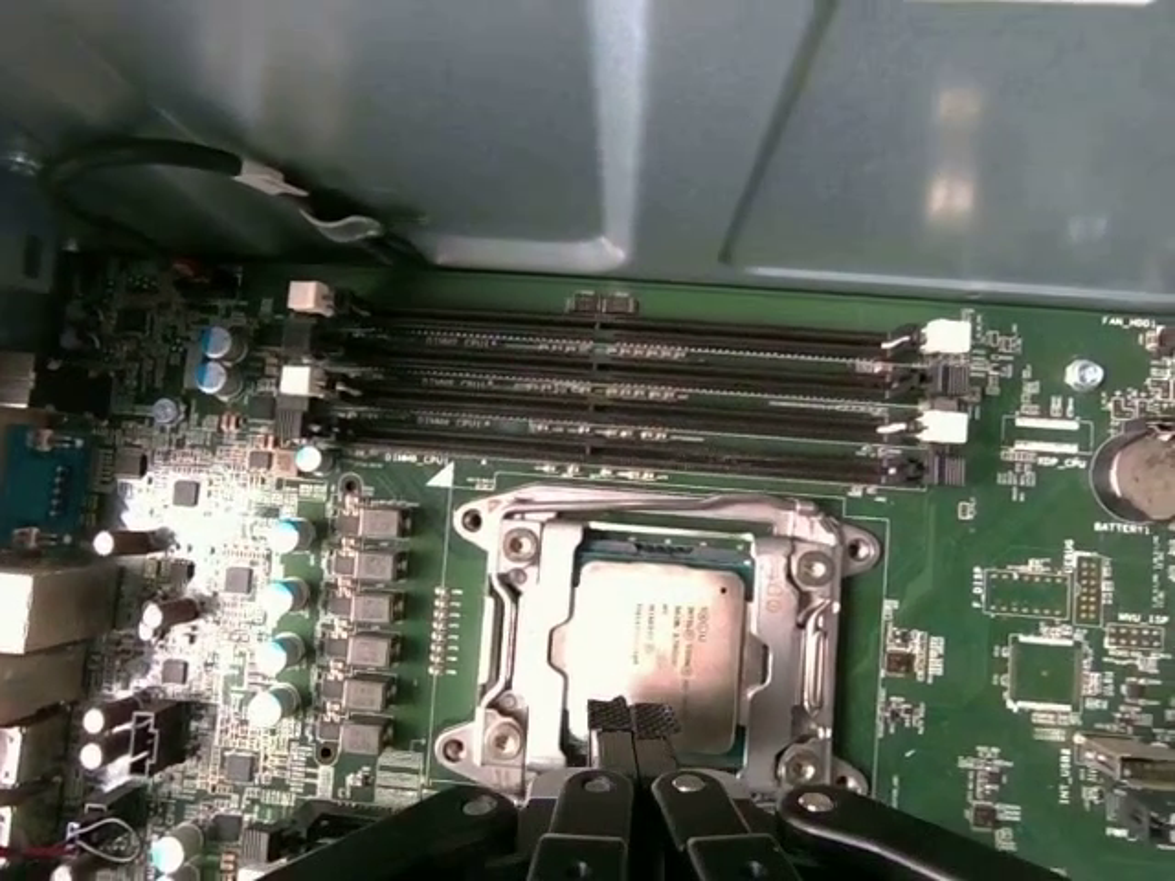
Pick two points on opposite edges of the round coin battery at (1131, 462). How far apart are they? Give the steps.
Physical size ≈ 2.3 cm
Edge pixels: (1131, 424), (1131, 520)
Size in the image = 520 − 424 = 96 px
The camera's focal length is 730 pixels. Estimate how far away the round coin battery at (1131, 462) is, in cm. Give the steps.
Depth = focal length × physical size ÷ size in the image = 730 × 2.3 ÷ 96 = 17.5 cm
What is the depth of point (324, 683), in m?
0.179
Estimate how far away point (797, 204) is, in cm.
13.7
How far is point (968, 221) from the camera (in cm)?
13.8
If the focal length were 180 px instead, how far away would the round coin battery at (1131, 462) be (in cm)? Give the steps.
Depth = focal length × physical size ÷ size in the image = 180 × 2.3 ÷ 96 = 4.3 cm
